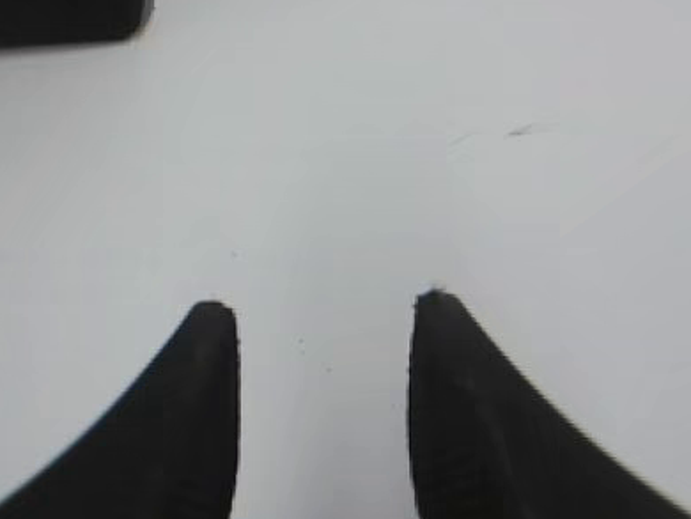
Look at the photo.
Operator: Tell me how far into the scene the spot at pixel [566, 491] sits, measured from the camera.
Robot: 76 millimeters.
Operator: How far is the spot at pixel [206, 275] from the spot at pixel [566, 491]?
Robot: 279 millimeters.
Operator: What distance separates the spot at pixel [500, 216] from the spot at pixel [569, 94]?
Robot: 73 millimeters.
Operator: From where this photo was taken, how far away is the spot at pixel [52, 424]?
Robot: 317 millimeters.
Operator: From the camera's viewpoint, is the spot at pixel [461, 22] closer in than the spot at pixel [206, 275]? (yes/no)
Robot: No.
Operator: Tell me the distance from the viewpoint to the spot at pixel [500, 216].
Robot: 358 millimeters.
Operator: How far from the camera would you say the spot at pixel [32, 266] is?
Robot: 346 millimeters.
